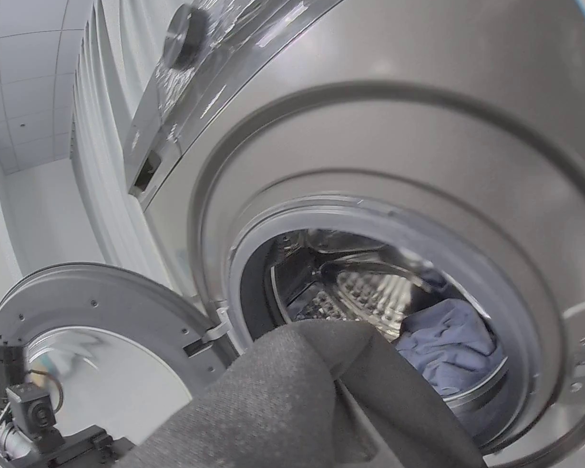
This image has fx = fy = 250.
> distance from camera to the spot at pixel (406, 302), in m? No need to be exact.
The camera is separated from the spot at pixel (406, 302) by 0.49 m.
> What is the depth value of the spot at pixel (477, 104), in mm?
The distance from the camera to the spot at pixel (477, 104) is 89 mm.
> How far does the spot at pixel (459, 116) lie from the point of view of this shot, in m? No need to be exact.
The spot at pixel (459, 116) lies at roughly 0.10 m from the camera.
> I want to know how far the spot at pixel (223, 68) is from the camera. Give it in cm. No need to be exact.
The spot at pixel (223, 68) has a depth from the camera of 16 cm.
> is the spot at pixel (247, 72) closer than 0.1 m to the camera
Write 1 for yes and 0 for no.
0
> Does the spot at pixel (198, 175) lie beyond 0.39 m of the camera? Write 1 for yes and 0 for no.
0
